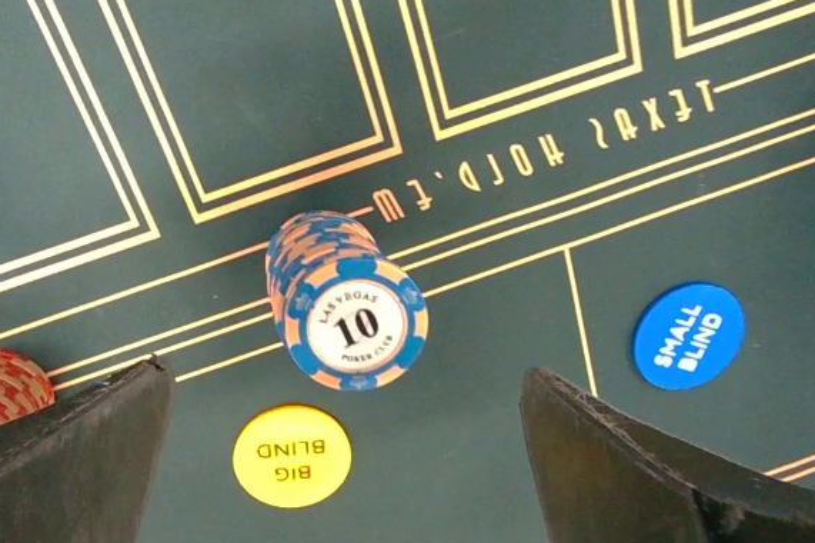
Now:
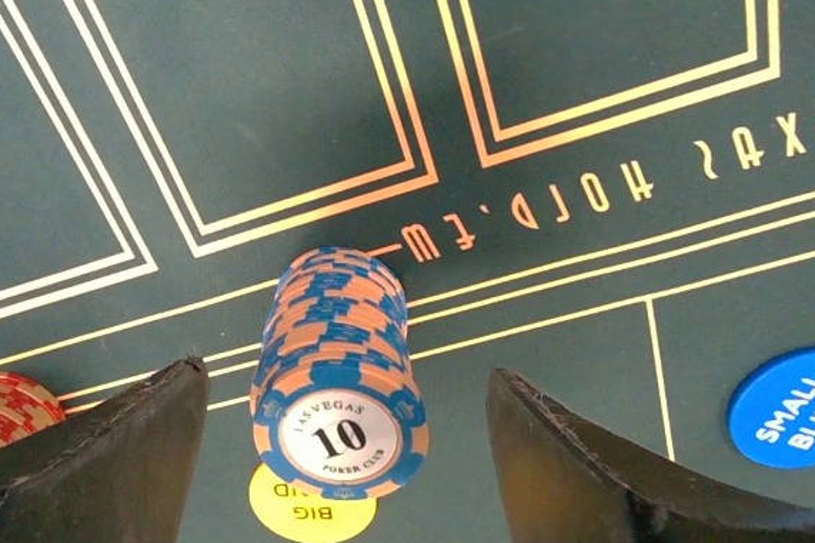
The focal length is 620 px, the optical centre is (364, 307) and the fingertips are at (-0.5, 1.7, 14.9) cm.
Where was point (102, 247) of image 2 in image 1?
[108, 217]
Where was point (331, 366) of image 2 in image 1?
[352, 260]
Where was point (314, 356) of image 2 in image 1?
[337, 256]
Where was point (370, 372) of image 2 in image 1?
[383, 263]
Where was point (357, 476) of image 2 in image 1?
[369, 363]
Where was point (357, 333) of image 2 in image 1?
[365, 248]
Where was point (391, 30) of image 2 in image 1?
[364, 22]
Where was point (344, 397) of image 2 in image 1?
[362, 288]
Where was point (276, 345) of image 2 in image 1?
[295, 261]
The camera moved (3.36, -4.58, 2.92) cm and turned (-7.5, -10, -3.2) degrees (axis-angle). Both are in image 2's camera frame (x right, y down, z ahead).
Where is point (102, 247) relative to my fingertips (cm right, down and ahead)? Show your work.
Match in image 1: (108, 217)
Lens distortion: small
Without the rotation = (108, 217) rotated by (7.5, 10, 3.2) degrees = (229, 128)
Disparity in x = 229 - 102 = 127 px
Pixels from centre = 229 - 364 = -135 px
Depth = (focal length * move right - pixels from centre * move ahead) / disparity = (620 * 3.36 - (-135) * 2.92) / 127 = (2083.2 - (-394.2)) / 127 = 2477.4 / 127 = 19.5 cm
Right of the camera = (x - centre x) * depth / focal length = (102 - 364) * 19.5 / 620 = -8.2 cm
Down from the camera = (y - centre y) * depth / focal length = (247 - 307) * 19.5 / 620 = -1.9 cm
From the fingertips = (right, down, depth) - fingertips = (-8.2, -1.9, 19.5) - (-0.5, 1.7, 14.9) = (-7.7, -3.6, 4.6) cm
Between the fingers? no
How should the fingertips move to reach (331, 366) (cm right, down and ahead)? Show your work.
Match in image 1: (352, 260)
Lens distortion: small
Without the rotation = (352, 260) rotated by (7.5, 10, 3.2) degrees = (467, 178)
Disparity in y = 178 - 366 = -188 px
Pixels from centre = 178 - 307 = -129 px
Depth = (focal length * move down - pixels from centre * move ahead) / disparity = (620 * (-4.58) - (-129) * 2.92) / (-188) = (-2839.6 - (-376.68)) / (-188) = -2462.92 / (-188) = 13.1 cm
Right of the camera = (x - centre x) * depth / focal length = (331 - 364) * 13.1 / 620 = -0.7 cm
Down from the camera = (y - centre y) * depth / focal length = (366 - 307) * 13.1 / 620 = 1.2 cm
From the fingertips = (right, down, depth) - fingertips = (-0.7, 1.2, 13.1) - (-0.5, 1.7, 14.9) = (-0.2, -0.5, -1.8) cm
Between the fingers? maybe
